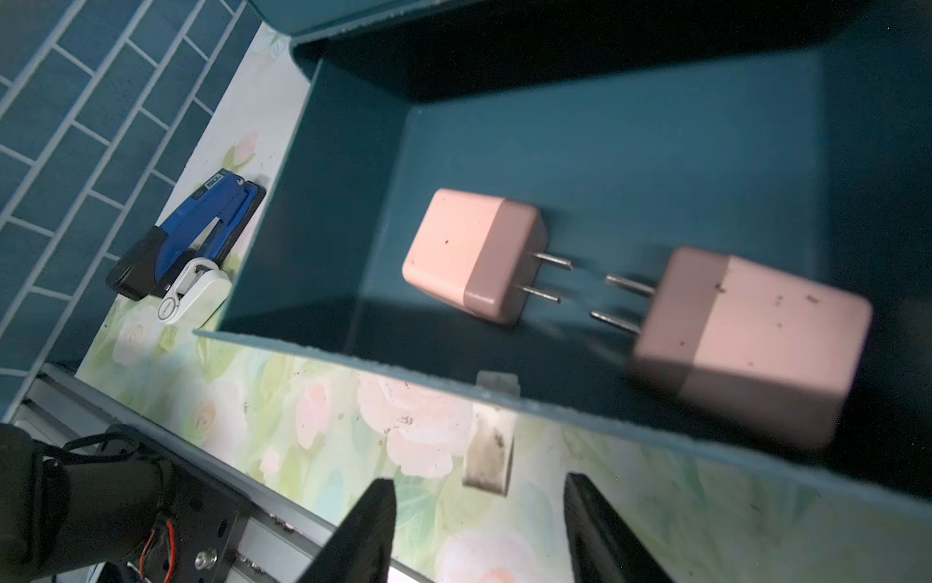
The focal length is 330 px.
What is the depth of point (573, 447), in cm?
18.1
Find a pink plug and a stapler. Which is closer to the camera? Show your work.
Pink plug: at (477, 253), depth: about 12.0 cm
Stapler: at (166, 270), depth: about 31.8 cm
Compare the depths: 12.0 < 31.8
Answer: pink plug
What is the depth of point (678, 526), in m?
0.16
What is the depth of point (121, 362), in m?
0.36
